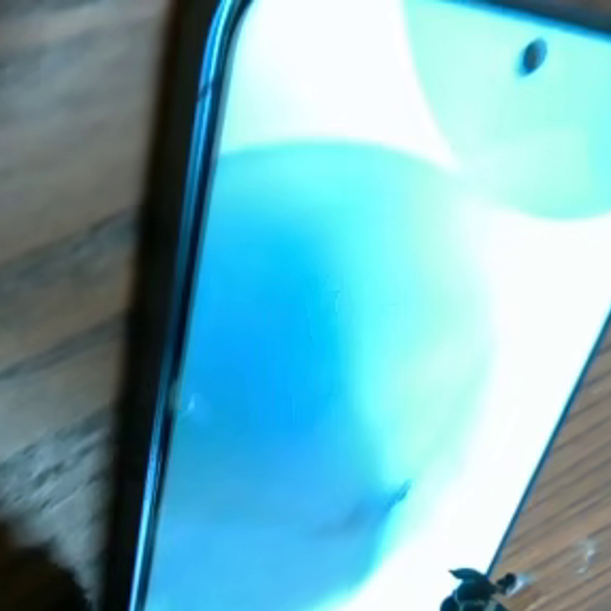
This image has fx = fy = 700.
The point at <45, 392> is 0.000m above the tabletop.
